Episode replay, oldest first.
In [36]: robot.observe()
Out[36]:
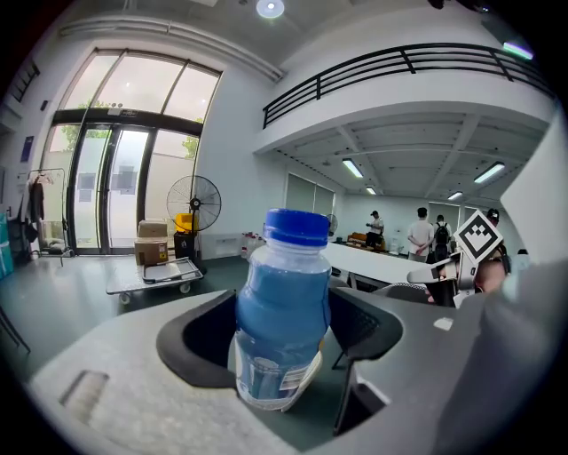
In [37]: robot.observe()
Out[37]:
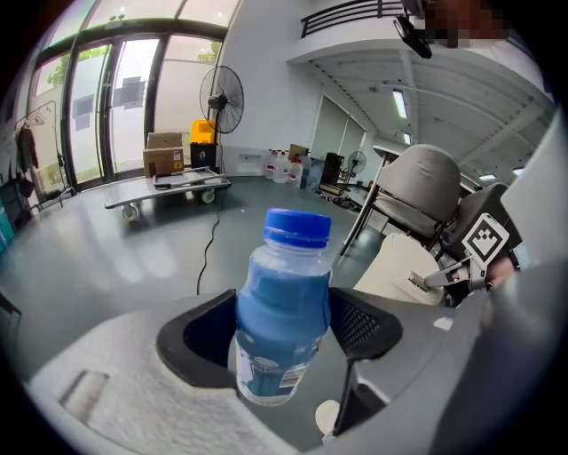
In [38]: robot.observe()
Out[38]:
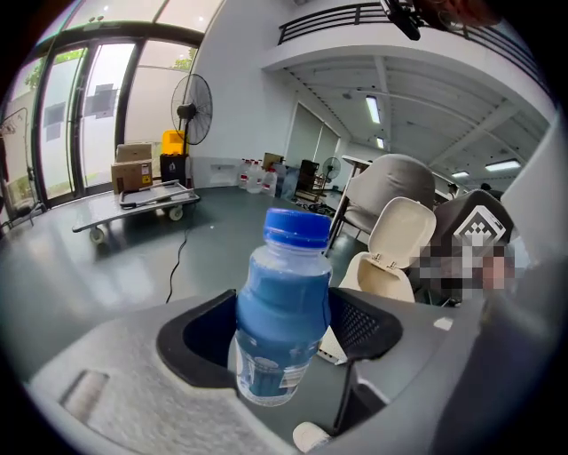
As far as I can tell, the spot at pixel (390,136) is 3.47 metres from the camera.
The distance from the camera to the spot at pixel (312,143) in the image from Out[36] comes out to 2.72 metres.
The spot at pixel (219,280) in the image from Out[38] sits 0.67 metres from the camera.
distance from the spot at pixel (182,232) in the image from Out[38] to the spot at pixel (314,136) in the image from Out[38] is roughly 4.76 metres
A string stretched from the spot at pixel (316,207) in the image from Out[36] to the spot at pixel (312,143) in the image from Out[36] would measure 3.03 metres.
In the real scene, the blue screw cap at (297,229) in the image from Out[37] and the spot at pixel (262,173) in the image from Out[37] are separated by 2.70 metres, point to point.
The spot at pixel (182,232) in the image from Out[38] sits 0.93 metres from the camera.
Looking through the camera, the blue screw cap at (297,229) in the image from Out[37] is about 0.07 metres away.
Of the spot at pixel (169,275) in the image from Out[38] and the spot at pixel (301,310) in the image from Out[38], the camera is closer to the spot at pixel (301,310) in the image from Out[38].
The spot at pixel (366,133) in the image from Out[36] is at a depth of 1.95 metres.
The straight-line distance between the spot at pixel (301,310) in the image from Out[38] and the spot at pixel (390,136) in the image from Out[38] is 6.01 metres.
